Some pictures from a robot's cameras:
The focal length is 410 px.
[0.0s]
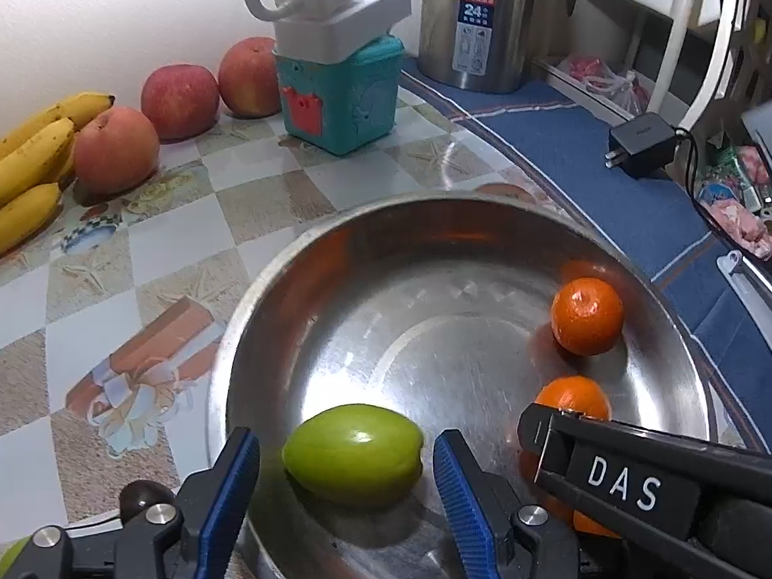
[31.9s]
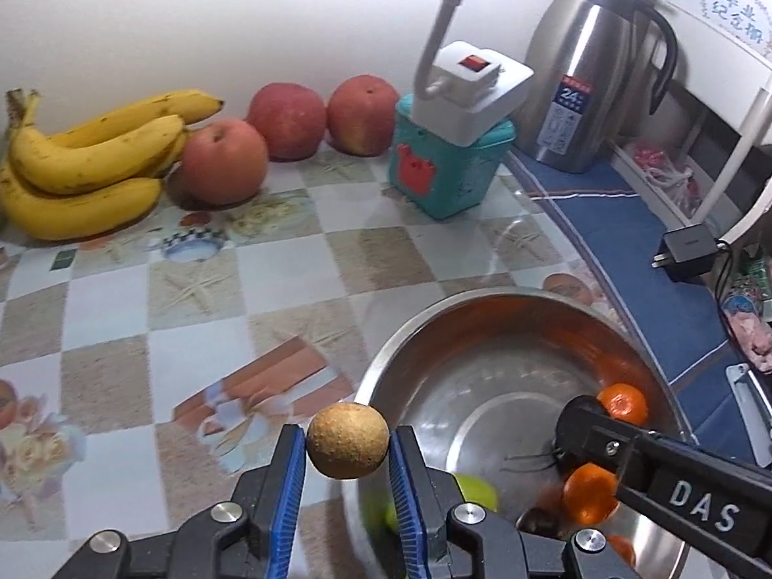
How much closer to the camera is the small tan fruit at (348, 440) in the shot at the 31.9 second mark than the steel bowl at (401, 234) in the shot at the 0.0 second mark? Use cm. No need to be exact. 10 centimetres
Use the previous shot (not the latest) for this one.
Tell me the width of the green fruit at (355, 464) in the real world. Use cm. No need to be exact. about 5 centimetres
